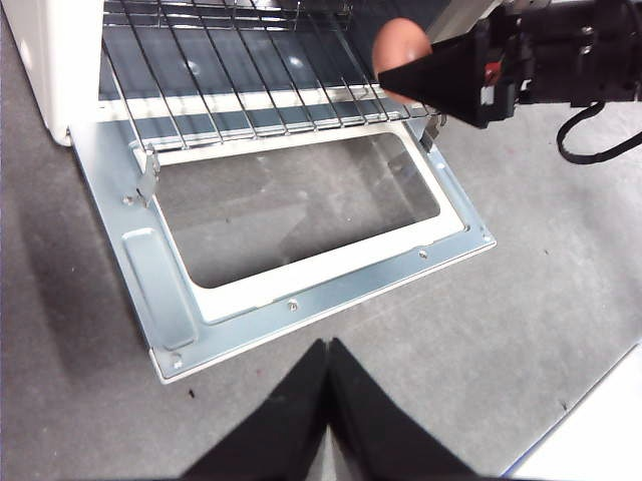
The lateral offset of the egg @ (399,47) from the gripper fingertips is 5.0cm right.
In the eye-in-hand camera, the up/down gap between the gripper's aim and the egg @ (399,47) is 8.6cm up.
The approach-axis offset between the TCP and the egg @ (399,47) is 25.2cm.
